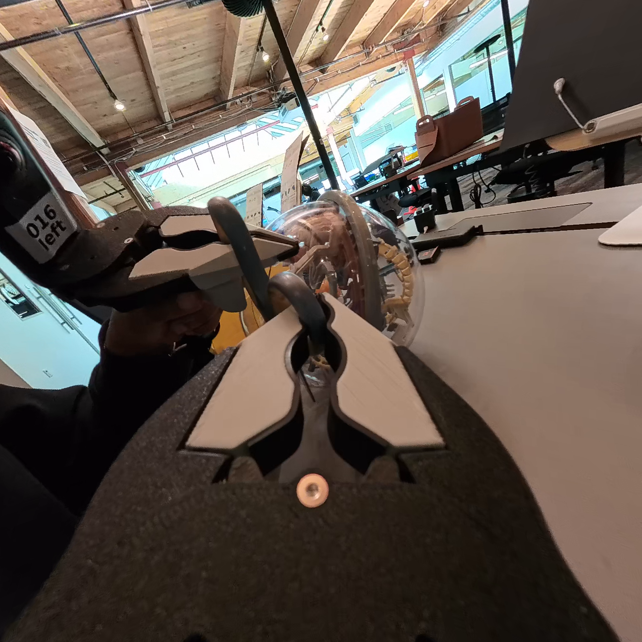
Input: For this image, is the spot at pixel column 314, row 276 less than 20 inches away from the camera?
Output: yep
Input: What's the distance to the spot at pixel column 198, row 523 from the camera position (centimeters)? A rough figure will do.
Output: The depth is 5 centimeters.
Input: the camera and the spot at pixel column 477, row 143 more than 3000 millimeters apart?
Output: nope
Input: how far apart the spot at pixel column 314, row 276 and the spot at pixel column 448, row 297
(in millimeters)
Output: Just about 270 millimeters.
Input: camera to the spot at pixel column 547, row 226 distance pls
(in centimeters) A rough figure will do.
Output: I'd estimate 46 centimeters.
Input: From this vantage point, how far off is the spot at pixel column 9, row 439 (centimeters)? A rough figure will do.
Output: It's roughly 29 centimeters from the lens.
